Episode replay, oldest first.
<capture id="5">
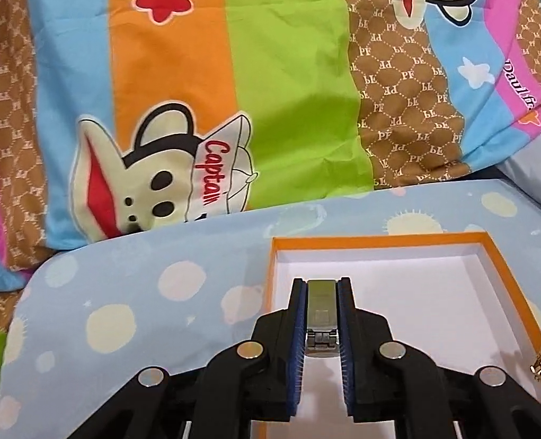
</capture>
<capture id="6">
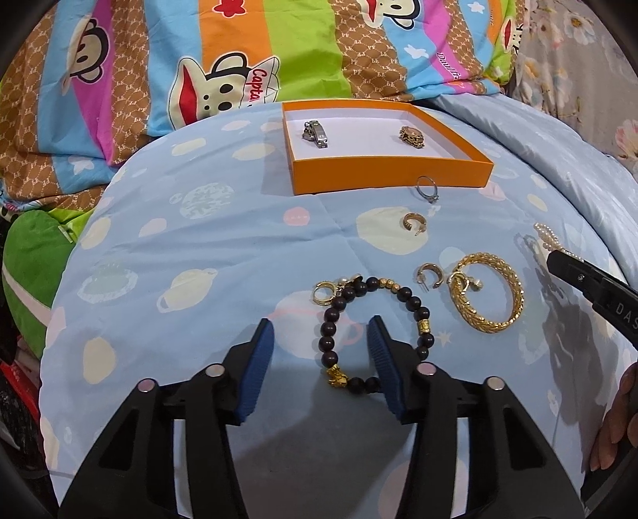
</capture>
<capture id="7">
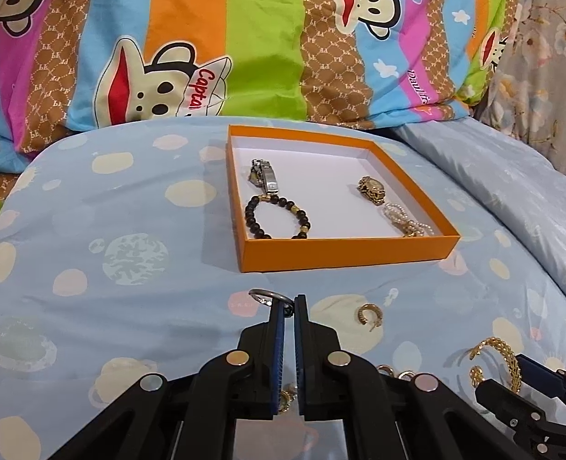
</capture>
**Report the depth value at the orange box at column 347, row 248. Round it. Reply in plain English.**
The depth is 20 cm.

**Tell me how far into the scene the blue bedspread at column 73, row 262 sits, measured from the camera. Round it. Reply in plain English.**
The blue bedspread at column 73, row 262 sits about 17 cm away.

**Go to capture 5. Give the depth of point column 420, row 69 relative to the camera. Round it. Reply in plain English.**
Roughly 36 cm.

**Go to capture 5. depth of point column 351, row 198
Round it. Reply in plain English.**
It's about 36 cm away.

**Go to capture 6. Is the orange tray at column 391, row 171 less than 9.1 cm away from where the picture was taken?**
no

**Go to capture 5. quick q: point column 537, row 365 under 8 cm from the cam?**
no

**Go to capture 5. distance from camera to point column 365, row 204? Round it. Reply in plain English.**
Approximately 35 cm.

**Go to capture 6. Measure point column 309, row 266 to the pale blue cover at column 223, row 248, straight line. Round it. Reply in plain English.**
Somewhere around 6 cm.

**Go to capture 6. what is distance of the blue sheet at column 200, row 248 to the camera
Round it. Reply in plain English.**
About 16 cm from the camera.

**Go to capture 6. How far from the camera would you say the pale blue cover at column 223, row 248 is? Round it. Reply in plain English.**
Estimated at 16 cm.

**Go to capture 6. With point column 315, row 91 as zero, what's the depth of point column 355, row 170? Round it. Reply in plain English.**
Around -20 cm, I think.

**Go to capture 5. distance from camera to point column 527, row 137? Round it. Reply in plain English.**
That's 37 cm.

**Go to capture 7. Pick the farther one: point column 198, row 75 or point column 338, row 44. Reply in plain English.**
Point column 338, row 44 lies farther out.

